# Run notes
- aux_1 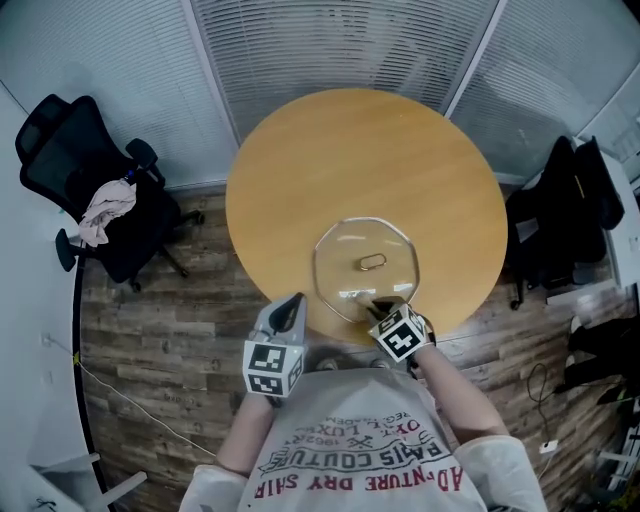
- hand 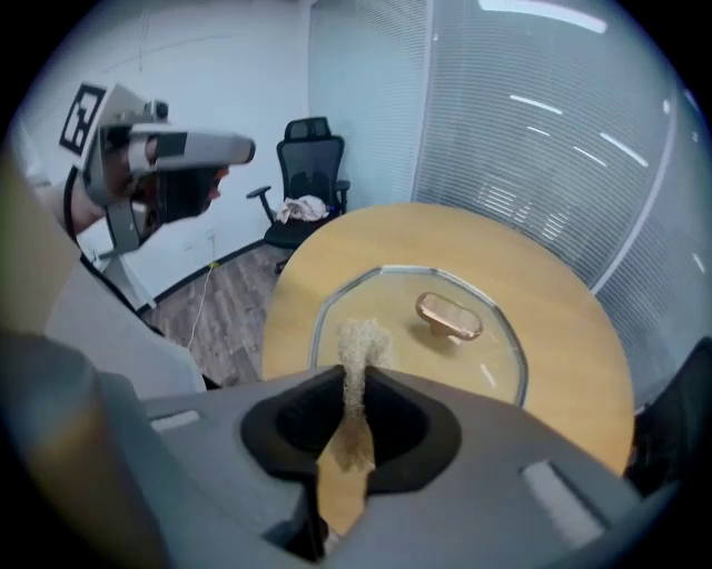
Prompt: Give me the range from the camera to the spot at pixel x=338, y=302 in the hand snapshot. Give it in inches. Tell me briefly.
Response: Maybe 10.2 inches.

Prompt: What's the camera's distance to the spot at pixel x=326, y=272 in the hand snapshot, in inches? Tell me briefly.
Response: Maybe 12.4 inches.

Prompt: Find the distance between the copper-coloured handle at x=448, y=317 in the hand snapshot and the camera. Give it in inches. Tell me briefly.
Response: 6.3 inches, roughly.

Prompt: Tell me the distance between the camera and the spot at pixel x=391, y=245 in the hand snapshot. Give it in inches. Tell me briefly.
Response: Looks like 15.5 inches.

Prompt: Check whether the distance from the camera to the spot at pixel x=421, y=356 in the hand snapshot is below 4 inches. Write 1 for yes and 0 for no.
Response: 0

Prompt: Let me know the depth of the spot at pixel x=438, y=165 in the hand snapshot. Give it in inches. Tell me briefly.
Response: About 29.2 inches.

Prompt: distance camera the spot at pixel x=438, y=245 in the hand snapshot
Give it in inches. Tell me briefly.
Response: It's 16.0 inches away.

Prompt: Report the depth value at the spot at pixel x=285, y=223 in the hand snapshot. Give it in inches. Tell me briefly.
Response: Its depth is about 46.0 inches.

